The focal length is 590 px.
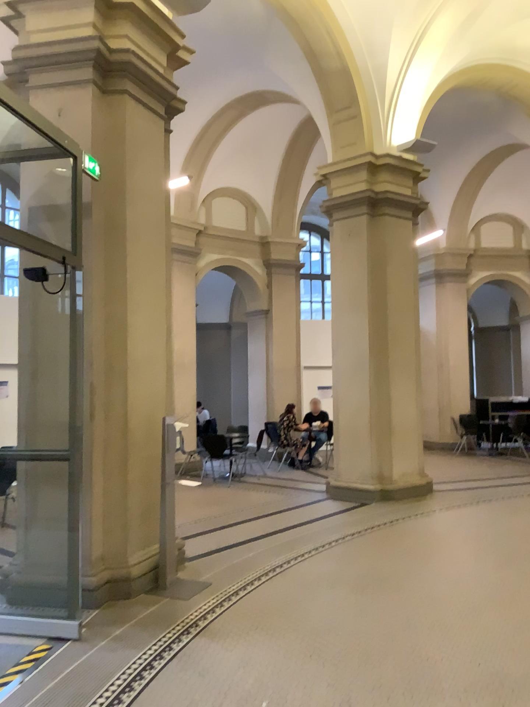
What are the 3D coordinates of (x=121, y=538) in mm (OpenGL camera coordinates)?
(-1132, -1463, -4613)

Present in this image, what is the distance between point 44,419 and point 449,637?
3.21 meters

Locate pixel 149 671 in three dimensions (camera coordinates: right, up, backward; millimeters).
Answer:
(-653, -1782, -3289)

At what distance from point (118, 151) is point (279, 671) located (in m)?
3.96

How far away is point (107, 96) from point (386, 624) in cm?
441

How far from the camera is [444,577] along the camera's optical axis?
4668 mm

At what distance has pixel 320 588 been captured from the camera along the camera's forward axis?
4.49m

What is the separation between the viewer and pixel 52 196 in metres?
4.54

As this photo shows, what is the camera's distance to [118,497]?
4.65 m

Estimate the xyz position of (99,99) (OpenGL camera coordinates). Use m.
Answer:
(-1.31, 1.98, -4.62)

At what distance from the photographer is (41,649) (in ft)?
11.8

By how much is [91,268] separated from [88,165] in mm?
765

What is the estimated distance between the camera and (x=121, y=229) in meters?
4.82

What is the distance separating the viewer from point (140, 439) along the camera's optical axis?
481 centimetres

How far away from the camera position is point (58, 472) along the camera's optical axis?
176 inches

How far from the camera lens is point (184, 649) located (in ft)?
11.6

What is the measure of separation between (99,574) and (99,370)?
153cm
